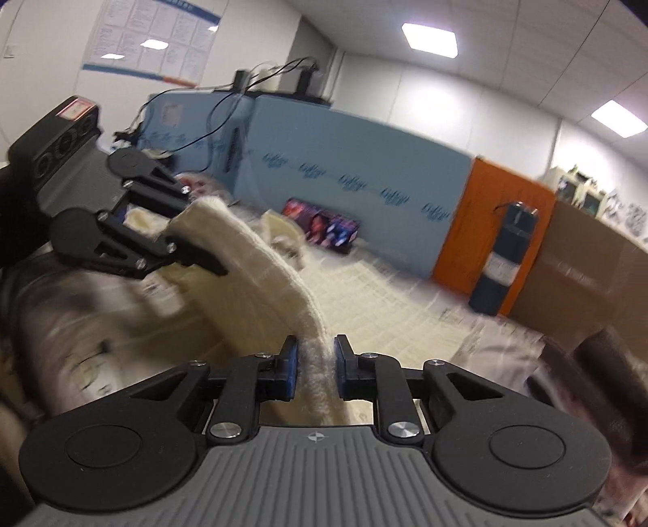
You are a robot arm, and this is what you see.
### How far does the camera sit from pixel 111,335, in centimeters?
approx. 20.9 cm

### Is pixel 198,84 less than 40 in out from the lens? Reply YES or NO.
NO

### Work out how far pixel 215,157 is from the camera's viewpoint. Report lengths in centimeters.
approx. 68.1 cm

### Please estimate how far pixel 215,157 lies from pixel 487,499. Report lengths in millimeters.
approx. 769 mm

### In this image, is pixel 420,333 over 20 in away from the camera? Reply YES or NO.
NO

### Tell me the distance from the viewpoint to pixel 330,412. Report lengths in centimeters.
approx. 11.9 cm

